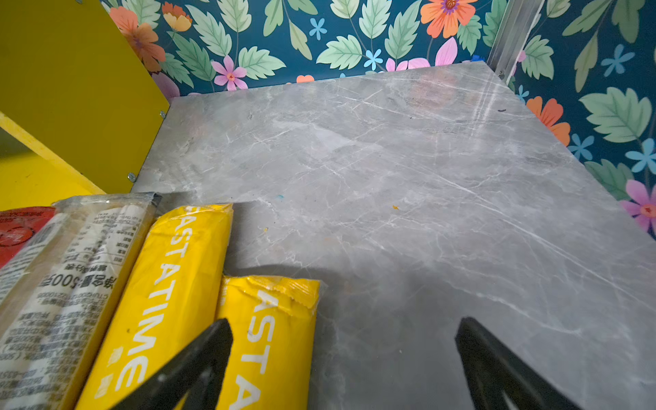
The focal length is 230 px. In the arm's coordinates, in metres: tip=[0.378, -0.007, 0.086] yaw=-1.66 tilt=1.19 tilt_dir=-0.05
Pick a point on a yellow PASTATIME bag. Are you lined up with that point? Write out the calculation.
Yellow PASTATIME bag: at (165, 312)
Spot straight below the gripper: (352, 360)
Gap right in the picture ≈ -0.108 m
Gap up in the picture ≈ 0.019 m
Picture right, in the arm's axes = (cos(yaw), sin(yaw)) = (cos(-1.66), sin(-1.66)) = (-0.089, -0.996)
Picture up, in the arm's axes = (-sin(yaw), cos(yaw)) = (0.996, -0.089)
Move = gap right · picture right + gap up · picture up = -0.108 · (-0.089, -0.996) + 0.019 · (0.996, -0.089) = (0.029, 0.106) m
Target = tip + move = (0.378, -0.007) + (0.029, 0.106) = (0.407, 0.099) m
Length of the move = √(0.029² + 0.106²) = 0.110 m
Lined up (within 0.02 m)? 0.110 ≥ 0.02, so no
